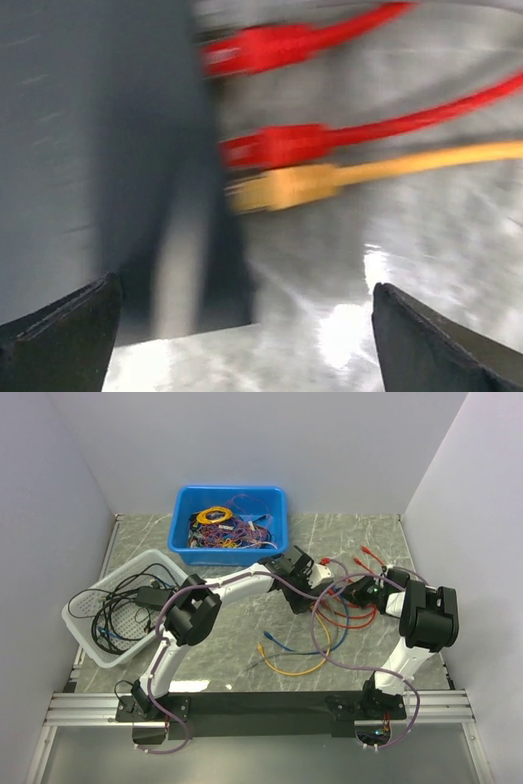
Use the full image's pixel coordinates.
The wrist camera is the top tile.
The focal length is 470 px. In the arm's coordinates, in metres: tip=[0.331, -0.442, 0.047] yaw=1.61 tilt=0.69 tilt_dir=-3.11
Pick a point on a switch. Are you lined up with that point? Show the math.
Switch: at (37, 123)
Going straight down, the gripper lands at: (246, 286)
Offset right in the picture ~ -0.063 m
Offset up in the picture ~ 0.051 m
Picture right, in the arm's axes = (cos(yaw), sin(yaw)) = (cos(1.61), sin(1.61)) = (-0.039, 0.999)
Picture up, in the arm's axes = (-sin(yaw), cos(yaw)) = (-0.999, -0.039)
Move = offset right * picture right + offset up * picture up = -0.063 * (-0.039, 0.999) + 0.051 * (-0.999, -0.039) = (-0.048, -0.065) m
Target = tip + move = (0.331, -0.442) + (-0.048, -0.065) = (0.283, -0.507) m
Length of the move = sqrt((-0.048)**2 + (-0.065)**2) = 0.081 m
Lined up (within 0.02 m)? 0.081 >= 0.02, so no
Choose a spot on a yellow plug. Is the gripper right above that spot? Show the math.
Yellow plug: at (284, 188)
Going straight down, the gripper lands at: (246, 286)
Offset right in the picture ~ 0.012 m
Offset up in the picture ~ 0.032 m
Picture right, in the arm's axes = (cos(yaw), sin(yaw)) = (cos(1.61), sin(1.61)) = (-0.039, 0.999)
Picture up, in the arm's axes = (-sin(yaw), cos(yaw)) = (-0.999, -0.039)
Move = offset right * picture right + offset up * picture up = 0.012 * (-0.039, 0.999) + 0.032 * (-0.999, -0.039) = (-0.032, 0.011) m
Target = tip + move = (0.331, -0.442) + (-0.032, 0.011) = (0.299, -0.431) m
Length of the move = sqrt((-0.032)**2 + 0.011**2) = 0.034 m
Lined up (within 0.02 m)? 0.034 >= 0.02, so no
